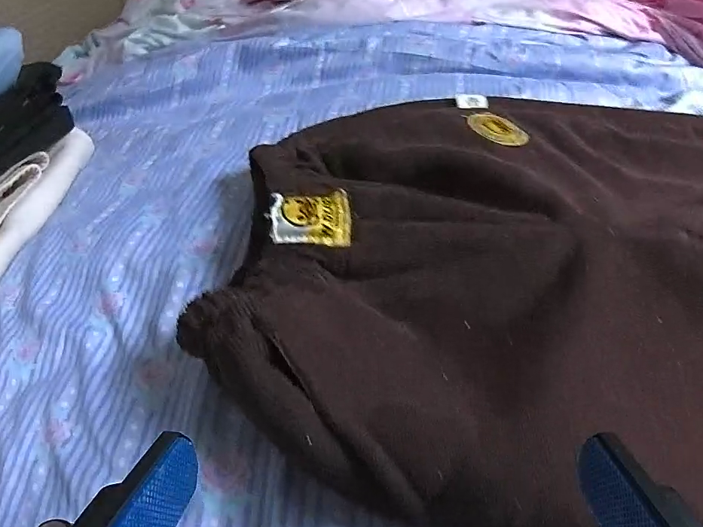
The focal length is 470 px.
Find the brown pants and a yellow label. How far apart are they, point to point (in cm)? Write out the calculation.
Brown pants: at (545, 275), depth ≈ 20.1 cm
Yellow label: at (313, 217), depth ≈ 22.9 cm
Difference in the image plane ≈ 11.3 cm
Depth difference = 22.9 − 20.1 = 2.8 cm
Distance = √(difference in the image plane² + depth difference²) = √(11.3² + 2.8²) = 11.6 cm
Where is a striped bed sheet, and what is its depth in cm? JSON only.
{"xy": [55, 396], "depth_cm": 19.7}
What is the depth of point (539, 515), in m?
0.13
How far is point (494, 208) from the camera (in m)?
0.24
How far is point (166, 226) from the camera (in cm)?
28.2
